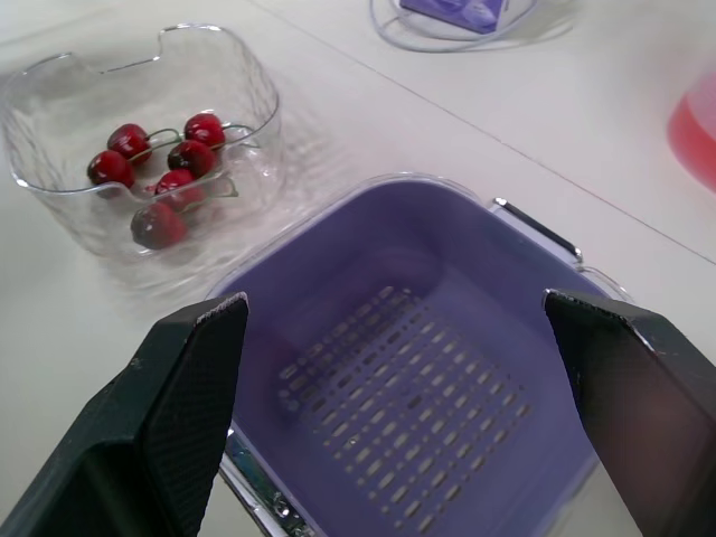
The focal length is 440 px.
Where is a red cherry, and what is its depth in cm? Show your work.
Location: (203, 128)
Endpoints: (185, 130), (223, 130)
Size in the image = 223 - 185 = 38 px
True size: about 2.8 cm
Distance from the camera = focal length * true size / size in the image = 440 * 2.8 / 38 = 32.4 cm
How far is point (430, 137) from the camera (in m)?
0.346
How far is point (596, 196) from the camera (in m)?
0.304
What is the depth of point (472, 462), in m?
0.198
